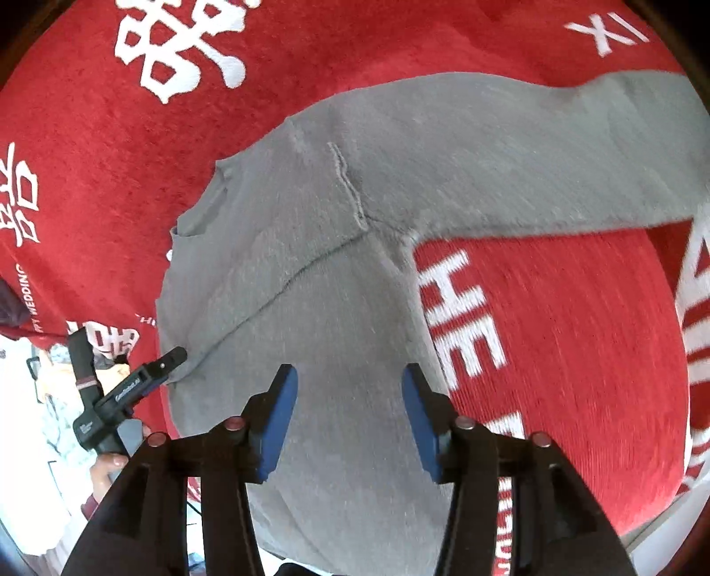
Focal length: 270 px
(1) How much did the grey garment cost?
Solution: I can't tell its price from the photo.
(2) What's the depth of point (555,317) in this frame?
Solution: About 10.5 cm.
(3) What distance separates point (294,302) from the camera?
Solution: Its depth is about 19.3 cm.
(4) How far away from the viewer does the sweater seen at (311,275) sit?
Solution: The sweater seen at (311,275) sits about 18.5 cm away.
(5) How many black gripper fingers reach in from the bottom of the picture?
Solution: Two
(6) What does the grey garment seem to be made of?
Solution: Soft knitted fabric
